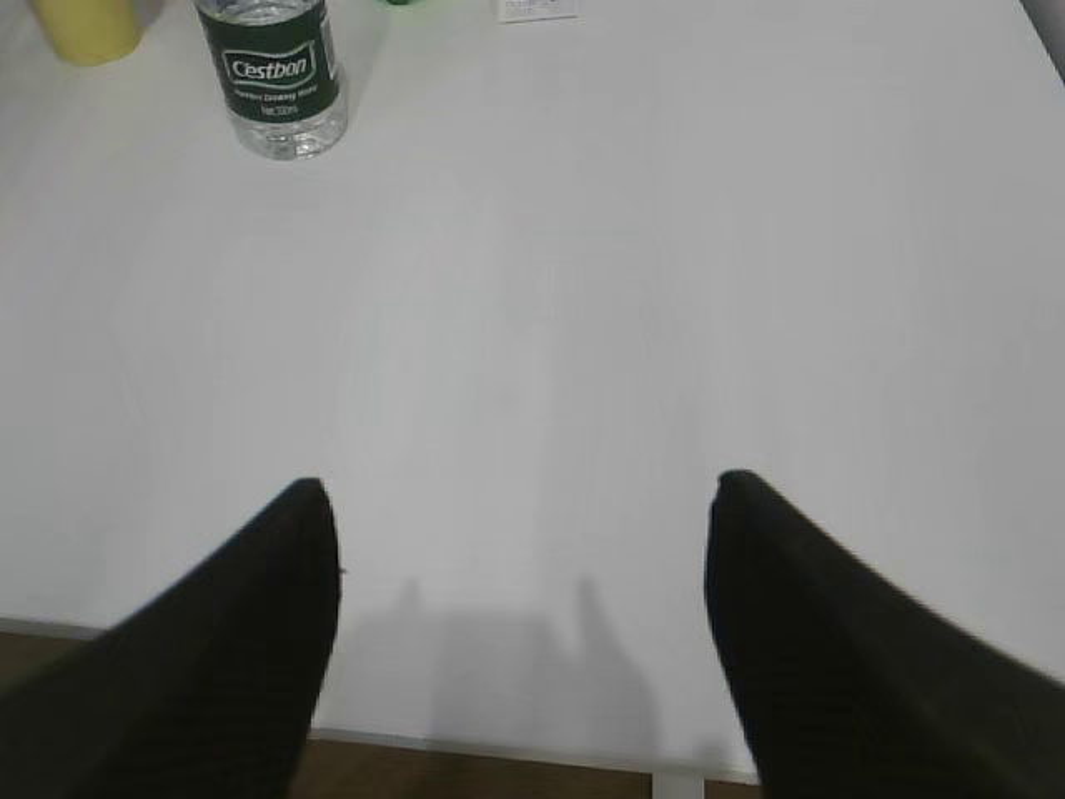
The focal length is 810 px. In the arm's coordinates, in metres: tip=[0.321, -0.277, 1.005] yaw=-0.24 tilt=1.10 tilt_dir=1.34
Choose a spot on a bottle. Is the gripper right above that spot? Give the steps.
Bottle: pixel (272, 45)
Going straight down, the gripper lands at: (535, 787)
Gap right in the image ≈ -0.110 m
Gap up in the image ≈ 0.289 m
Image right, in the arm's axes = (cos(yaw), sin(yaw)) = (cos(-0.24), sin(-0.24)) = (0.971, -0.238)
Image up, in the arm's axes = (-sin(yaw), cos(yaw)) = (0.238, 0.971)
Move = gap right × image right + gap up × image up = -0.110 × (0.971, -0.238) + 0.289 × (0.238, 0.971) = (-0.038, 0.307) m
Target = tip + move = (0.321, -0.277) + (-0.038, 0.307) = (0.283, 0.030) m
Distance to move = √((-0.038)² + 0.307²) = 0.309 m
Lined up (within 0.02 m)? 0.309 ≥ 0.02, so no
